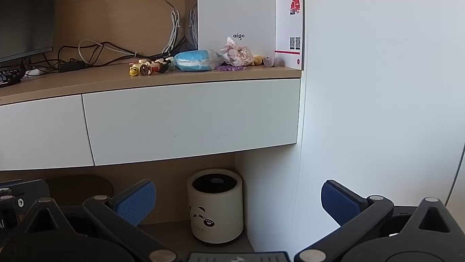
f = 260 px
- Suppose you set the round white bin @ (217, 208) and the blue packet @ (195, 60) one over the other. Which one could be fully concealed beneath the other, the round white bin @ (217, 208) or the blue packet @ (195, 60)?
- The blue packet.
- After setting the jaws for the round white bin @ (217, 208) and then reaching for the blue packet @ (195, 60), is the jaw gap too narrow or too wide?
- Too wide.
